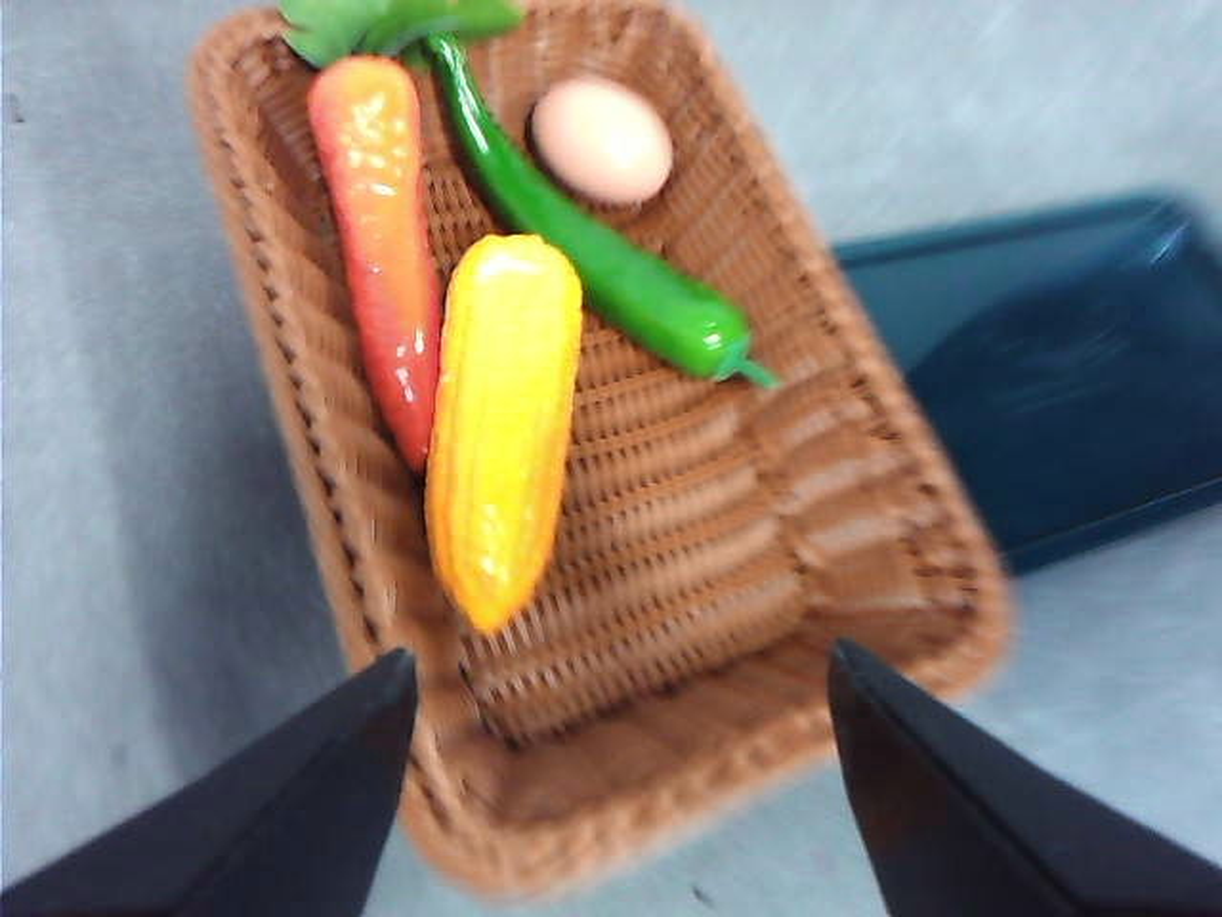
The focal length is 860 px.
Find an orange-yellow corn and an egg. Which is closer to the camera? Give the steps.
Orange-yellow corn: at (499, 430), depth ≈ 27.2 cm
Egg: at (602, 140), depth ≈ 34.7 cm
Depths: 27.2 < 34.7
Closer: orange-yellow corn
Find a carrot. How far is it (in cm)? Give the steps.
Location: (380, 251)
Edge pixels: (353, 56), (429, 436)
Size in pixels = sqrt((429 - 353)^2 + (436 - 56)^2) = 388 px
Real size ≈ 13.1 cm
Distance = focal length * real size / size in pixels = 860 * 13.1 / 388 = 29.0 cm
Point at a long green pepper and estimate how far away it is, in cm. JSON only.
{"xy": [590, 258], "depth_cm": 33.4}
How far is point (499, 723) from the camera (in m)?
0.281
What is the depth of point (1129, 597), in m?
0.366
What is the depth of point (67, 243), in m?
0.329
